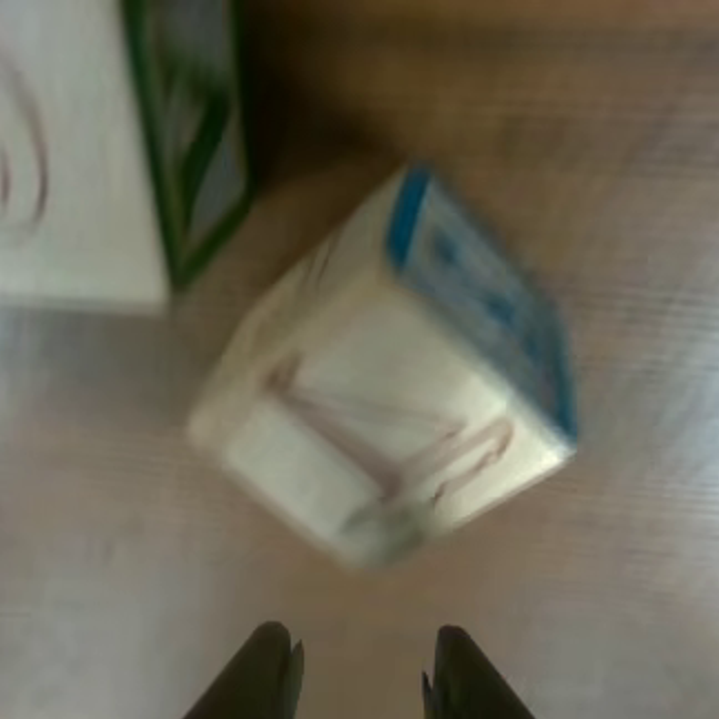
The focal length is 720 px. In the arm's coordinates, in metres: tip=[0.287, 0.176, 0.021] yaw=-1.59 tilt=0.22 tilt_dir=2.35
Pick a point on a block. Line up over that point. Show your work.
Block: at (387, 409)
Going straight down, the gripper lands at: (386, 506)
Gap right in the image ≈ 0.003 m
Gap up in the image ≈ 0.040 m
Image right, in the arm's axes = (cos(yaw), sin(yaw)) = (cos(-1.59), sin(-1.59)) = (-0.019, -1.000)
Image up, in the arm's axes = (-sin(yaw), cos(yaw)) = (1.000, -0.019)
Move = gap right × image right + gap up × image up = 0.003 × (-0.019, -1.000) + 0.040 × (1.000, -0.019) = (0.040, -0.004) m
Goal = tip + move = (0.287, 0.176) + (0.040, -0.004) = (0.327, 0.172) m
Distance to move = √(0.040² + (-0.004)²) = 0.040 m
Lined up before moving (within 0.02 m)? 0.040 ≥ 0.02, so no
